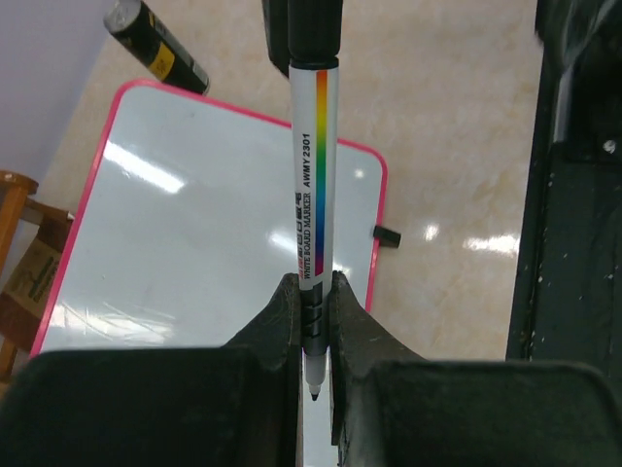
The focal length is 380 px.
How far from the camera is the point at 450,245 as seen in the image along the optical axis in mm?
405

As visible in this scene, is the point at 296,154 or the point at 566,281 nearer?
the point at 296,154

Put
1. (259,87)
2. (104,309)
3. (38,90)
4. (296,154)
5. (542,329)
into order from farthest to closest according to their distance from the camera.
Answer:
(38,90), (259,87), (542,329), (104,309), (296,154)

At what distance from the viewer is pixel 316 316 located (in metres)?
0.117

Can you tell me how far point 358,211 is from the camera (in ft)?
1.308

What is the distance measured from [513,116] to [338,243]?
25.1cm

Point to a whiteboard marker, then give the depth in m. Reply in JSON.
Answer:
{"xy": [313, 195], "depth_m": 0.094}

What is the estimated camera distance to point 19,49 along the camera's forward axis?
57.1 cm

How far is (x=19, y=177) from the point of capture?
38.6 cm

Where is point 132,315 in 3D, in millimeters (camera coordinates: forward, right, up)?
(318, -154, -69)

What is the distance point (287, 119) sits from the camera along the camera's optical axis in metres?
0.514

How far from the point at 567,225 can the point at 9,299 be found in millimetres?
636

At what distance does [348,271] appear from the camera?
1.259ft

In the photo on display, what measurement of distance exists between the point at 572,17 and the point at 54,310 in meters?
0.524

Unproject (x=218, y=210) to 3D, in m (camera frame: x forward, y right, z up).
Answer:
(0.355, -0.091, 0.022)

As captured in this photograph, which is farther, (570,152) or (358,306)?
(570,152)

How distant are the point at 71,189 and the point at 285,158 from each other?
16.18 inches

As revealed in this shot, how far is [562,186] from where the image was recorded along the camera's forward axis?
386 millimetres
